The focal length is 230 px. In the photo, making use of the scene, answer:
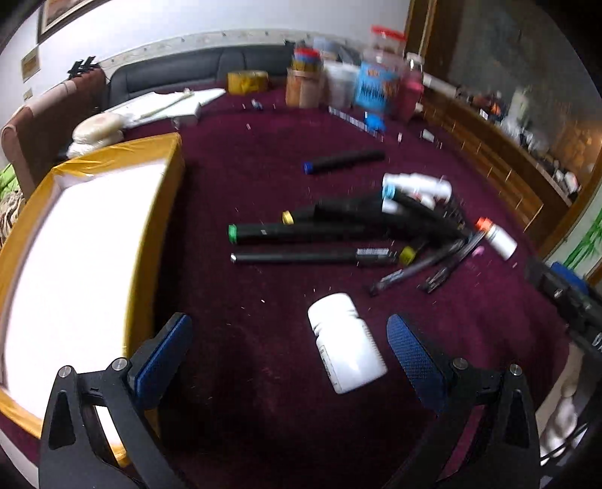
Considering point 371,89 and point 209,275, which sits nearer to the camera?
point 209,275

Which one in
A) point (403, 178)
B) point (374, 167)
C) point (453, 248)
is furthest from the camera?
point (374, 167)

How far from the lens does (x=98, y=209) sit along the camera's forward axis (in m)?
0.20

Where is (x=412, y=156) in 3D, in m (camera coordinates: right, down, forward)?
(0.225, -0.167, 0.358)

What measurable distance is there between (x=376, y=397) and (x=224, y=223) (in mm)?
192

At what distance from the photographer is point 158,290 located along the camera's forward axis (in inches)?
6.30

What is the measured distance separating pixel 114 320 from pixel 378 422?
0.20 meters

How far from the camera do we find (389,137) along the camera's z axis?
0.39 meters

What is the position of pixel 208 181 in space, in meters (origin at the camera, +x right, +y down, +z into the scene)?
(-0.093, -0.076, 0.249)

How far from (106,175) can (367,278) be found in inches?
13.85

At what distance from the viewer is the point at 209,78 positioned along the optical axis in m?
1.10

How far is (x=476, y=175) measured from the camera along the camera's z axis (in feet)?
1.19

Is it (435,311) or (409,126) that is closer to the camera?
(435,311)

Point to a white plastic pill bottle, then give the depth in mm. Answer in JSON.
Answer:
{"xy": [346, 346], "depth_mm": 125}

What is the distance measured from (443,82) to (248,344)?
156.2cm

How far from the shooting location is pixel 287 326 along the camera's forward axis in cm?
15.6

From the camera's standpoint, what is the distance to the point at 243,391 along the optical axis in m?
0.12

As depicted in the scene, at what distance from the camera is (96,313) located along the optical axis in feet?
0.44
